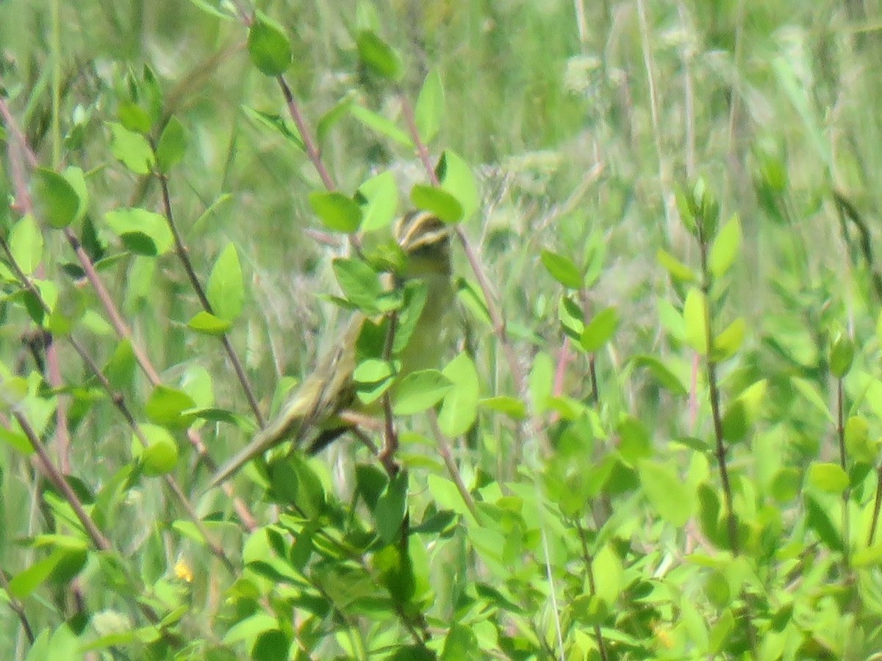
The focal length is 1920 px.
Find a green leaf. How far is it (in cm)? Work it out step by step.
Location: (459, 396)
Opposite edges: (454, 437), (464, 352)
Size in pixels = √((464 − 454)² + (437 − 352)²) = 86 px
Physical size ≈ 2.7 cm
Distance = focal length × physical size / size in pixels = 1920 × 2.7 / 86 = 60.3 cm
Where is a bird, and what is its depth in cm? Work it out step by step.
Location: (341, 356)
Opposite edges: (217, 485), (450, 226)
Size in pixels = √((450 − 217)² + (485 − 226)²) = 348 px
Physical size ≈ 14.5 cm
Distance = focal length × physical size / size in pixels = 1920 × 14.5 / 348 = 80.0 cm
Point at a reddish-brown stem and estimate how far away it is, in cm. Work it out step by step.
Location: (204, 300)
Opposite edges: (154, 147), (263, 424)
Size in pixels = √((263 − 154)² + (424 − 147)²) = 298 px
Physical size ≈ 9.6 cm
Distance = focal length × physical size / size in pixels = 1920 × 9.6 / 298 = 61.9 cm
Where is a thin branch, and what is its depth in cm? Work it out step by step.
Location: (480, 277)
Opposite edges: (400, 97), (548, 451)
Size in pixels = √((548 − 400)² + (451 − 97)²) = 384 px
Physical size ≈ 13.0 cm
Distance = focal length × physical size / size in pixels = 1920 × 13.0 / 384 = 65.0 cm
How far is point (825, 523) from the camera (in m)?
0.593
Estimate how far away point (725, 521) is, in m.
0.589
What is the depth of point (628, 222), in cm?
98.2
